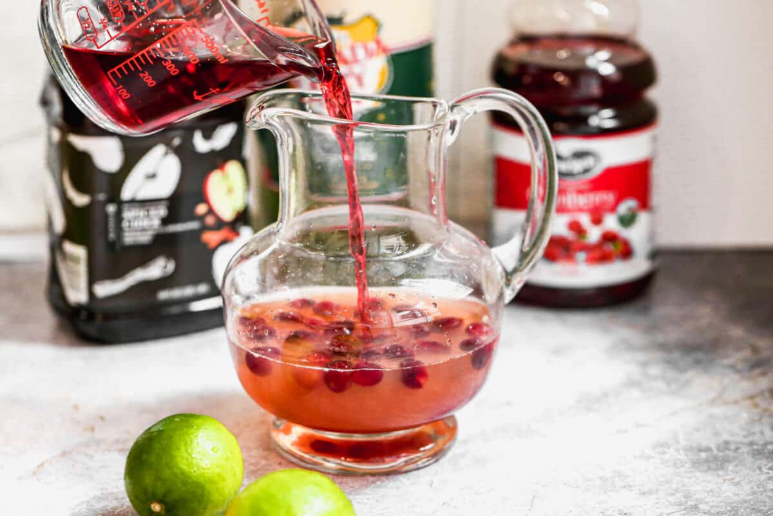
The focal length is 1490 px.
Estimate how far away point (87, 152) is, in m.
0.925
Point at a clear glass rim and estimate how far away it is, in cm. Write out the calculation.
Position in the image: (273, 112)
Opposite edges: (250, 109), (449, 113)
Size in pixels = √((449 − 250)² + (113 − 109)²) = 199 px
True size ≈ 10.6 cm
Distance = focal length × true size ÷ size in pixels = 1490 × 10.6 ÷ 199 = 79.4 cm
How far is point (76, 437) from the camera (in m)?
0.844
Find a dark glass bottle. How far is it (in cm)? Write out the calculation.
Position in the image: (142, 221)
Opposite edges: (132, 340), (151, 135)
Size in pixels = √((151 − 132)² + (340 − 135)²) = 206 px
True size ≈ 13.1 cm
Distance = focal length × true size ÷ size in pixels = 1490 × 13.1 ÷ 206 = 94.8 cm
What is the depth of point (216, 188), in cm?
96.5
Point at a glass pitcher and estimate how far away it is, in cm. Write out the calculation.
Position in the image: (408, 280)
Opposite edges: (331, 469), (417, 98)
Size in pixels = √((417 − 331)² + (469 − 98)²) = 381 px
True size ≈ 20.3 cm
Distance = focal length × true size ÷ size in pixels = 1490 × 20.3 ÷ 381 = 79.4 cm
